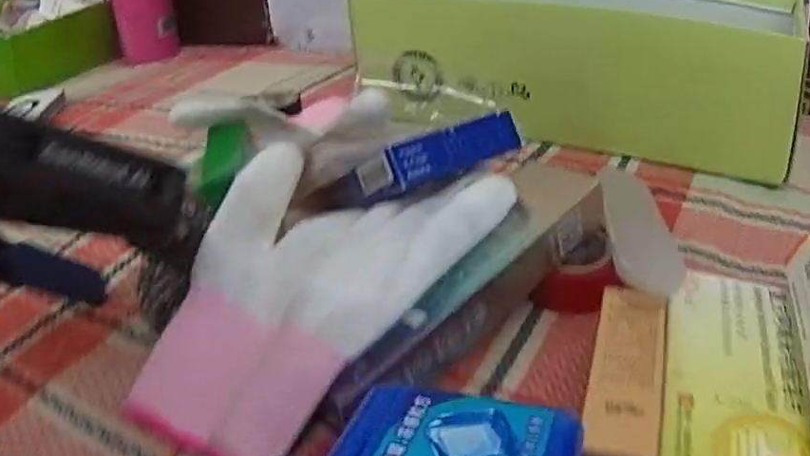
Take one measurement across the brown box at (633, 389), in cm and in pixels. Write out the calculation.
Real size ≈ 2.4 cm
Opposite edges: (587, 386), (662, 392)
Size in pixels = √((662 - 587)² + (392 - 386)²) = 75 px
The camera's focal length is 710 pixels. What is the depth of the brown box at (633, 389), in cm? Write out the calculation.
Depth = focal length × real size / size in pixels = 710 × 2.4 / 75 = 22.7 cm
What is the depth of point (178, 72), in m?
0.60
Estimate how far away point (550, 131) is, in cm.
41.4
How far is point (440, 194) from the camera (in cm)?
27.4
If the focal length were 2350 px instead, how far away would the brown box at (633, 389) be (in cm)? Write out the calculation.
Depth = focal length × real size / size in pixels = 2350 × 2.4 / 75 = 75.2 cm
